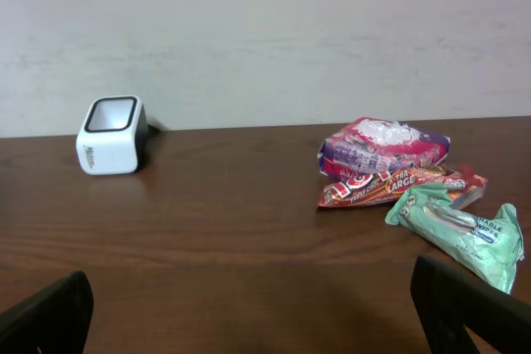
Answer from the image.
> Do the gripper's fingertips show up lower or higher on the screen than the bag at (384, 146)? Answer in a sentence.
The gripper's fingertips are lower in the shot.
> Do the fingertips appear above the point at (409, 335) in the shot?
Yes.
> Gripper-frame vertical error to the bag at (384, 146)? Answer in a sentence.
Shift 54 mm down.
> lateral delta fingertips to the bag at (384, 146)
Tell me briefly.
Close to 169 mm right.
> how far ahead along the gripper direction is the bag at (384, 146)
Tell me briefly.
290 mm along the approach axis.
